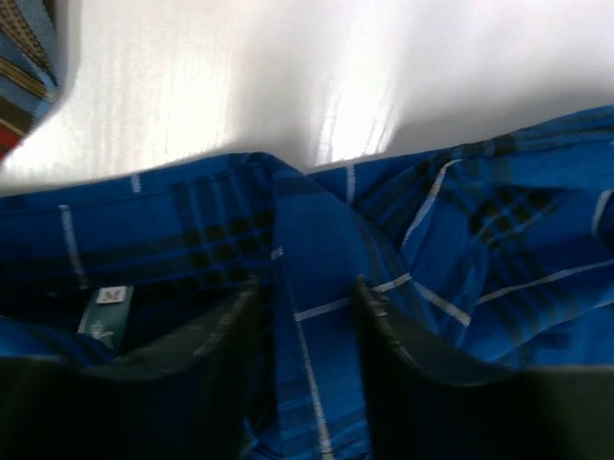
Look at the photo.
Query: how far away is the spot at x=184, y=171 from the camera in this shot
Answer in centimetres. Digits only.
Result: 16.7
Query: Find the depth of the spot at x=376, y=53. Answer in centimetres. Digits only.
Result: 15.8
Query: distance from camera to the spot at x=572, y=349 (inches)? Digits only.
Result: 7.4
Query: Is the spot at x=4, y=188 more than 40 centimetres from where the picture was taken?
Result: No.
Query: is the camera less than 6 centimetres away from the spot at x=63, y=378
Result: Yes.
